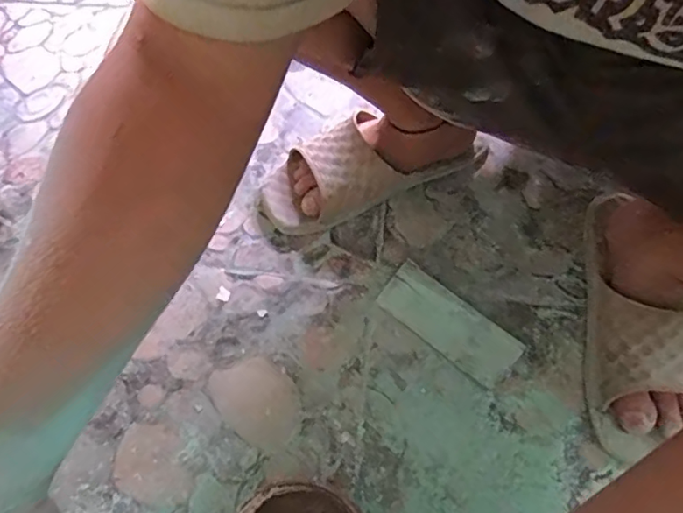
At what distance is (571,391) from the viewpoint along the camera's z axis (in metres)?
0.489

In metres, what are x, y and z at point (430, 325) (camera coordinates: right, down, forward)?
(0.087, 0.067, 0.516)

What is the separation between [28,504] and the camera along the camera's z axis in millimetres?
231

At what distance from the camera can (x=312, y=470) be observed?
464 millimetres

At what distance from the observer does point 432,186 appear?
0.597 meters

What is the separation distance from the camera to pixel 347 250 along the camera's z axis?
1.854 feet

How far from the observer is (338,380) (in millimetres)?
500

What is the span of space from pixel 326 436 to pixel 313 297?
0.451 feet

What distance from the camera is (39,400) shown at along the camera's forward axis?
0.740ft

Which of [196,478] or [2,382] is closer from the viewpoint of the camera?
[2,382]

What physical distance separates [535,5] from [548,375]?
0.342 m

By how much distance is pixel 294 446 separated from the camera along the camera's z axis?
474mm

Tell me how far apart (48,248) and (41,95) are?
57.3 centimetres

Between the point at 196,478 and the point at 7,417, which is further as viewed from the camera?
the point at 196,478

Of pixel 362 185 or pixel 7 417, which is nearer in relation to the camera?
pixel 7 417

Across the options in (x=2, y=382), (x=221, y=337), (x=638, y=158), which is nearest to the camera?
(x=2, y=382)

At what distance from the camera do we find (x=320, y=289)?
54.3 cm

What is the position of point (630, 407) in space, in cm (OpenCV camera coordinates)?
(24.6, 12.9, 45.4)

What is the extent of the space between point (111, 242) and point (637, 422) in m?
0.438

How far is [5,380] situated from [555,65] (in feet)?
1.143

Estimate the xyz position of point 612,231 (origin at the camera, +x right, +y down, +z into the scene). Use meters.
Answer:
(0.269, -0.025, 0.527)

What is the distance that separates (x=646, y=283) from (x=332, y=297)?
0.937 feet

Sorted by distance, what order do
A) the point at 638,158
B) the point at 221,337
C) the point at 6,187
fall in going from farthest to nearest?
1. the point at 6,187
2. the point at 221,337
3. the point at 638,158
